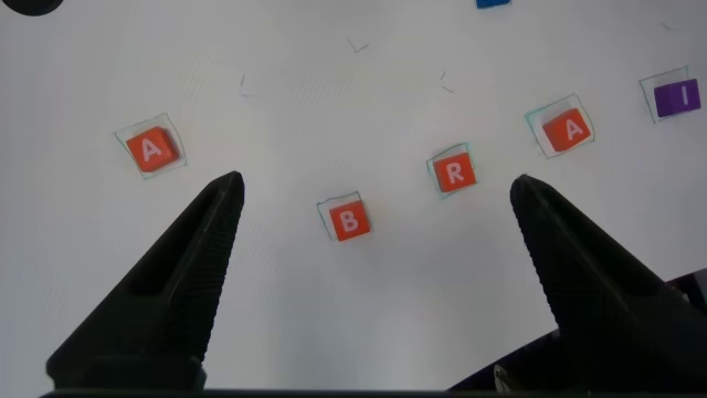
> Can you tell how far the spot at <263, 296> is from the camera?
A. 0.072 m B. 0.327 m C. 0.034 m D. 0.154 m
B. 0.327 m
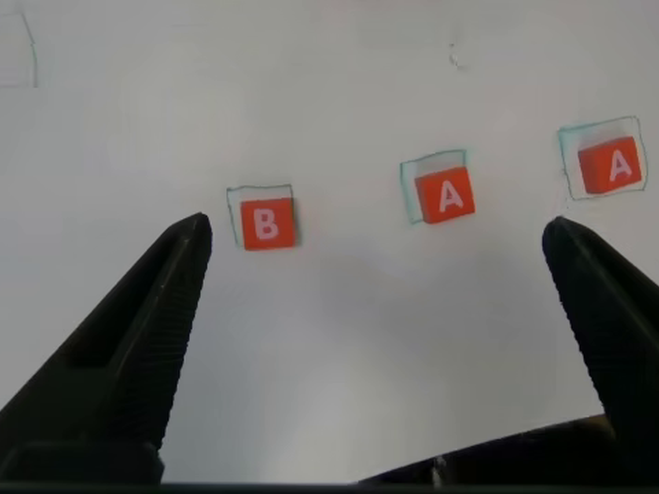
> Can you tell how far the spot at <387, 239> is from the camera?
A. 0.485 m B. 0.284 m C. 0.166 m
B. 0.284 m
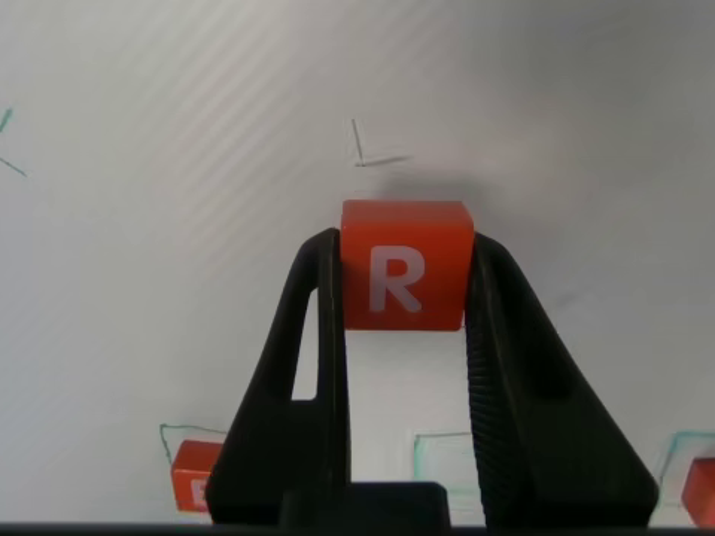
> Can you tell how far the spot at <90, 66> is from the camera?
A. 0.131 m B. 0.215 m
A. 0.131 m
